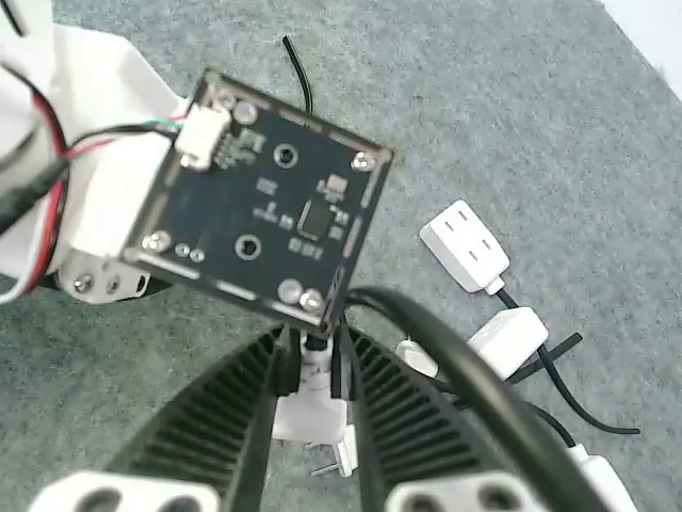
Q: Tell me which of the surface at x=440, y=496 and the surface at x=60, y=65 sits nearer to the lens.
A: the surface at x=440, y=496
Q: How far away does the surface at x=595, y=465 sit from the point where this was shot? Give it in inches.
A: 9.8in
Q: Report the point-to-point distance between the surface at x=131, y=376 and the surface at x=589, y=136. Give it in inches.
A: 13.5in
Q: What depth would a depth sensor at the camera report for the surface at x=302, y=20? Give it in inches.
A: 12.5in
